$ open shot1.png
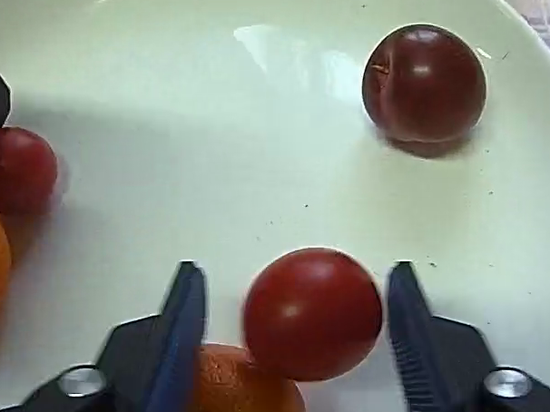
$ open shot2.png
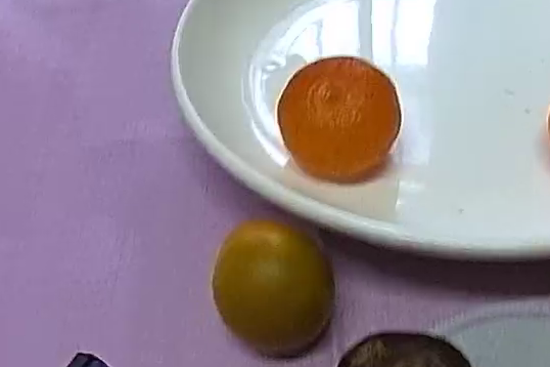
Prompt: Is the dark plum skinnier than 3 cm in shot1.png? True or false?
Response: false

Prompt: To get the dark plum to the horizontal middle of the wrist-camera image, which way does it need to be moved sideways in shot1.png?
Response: left

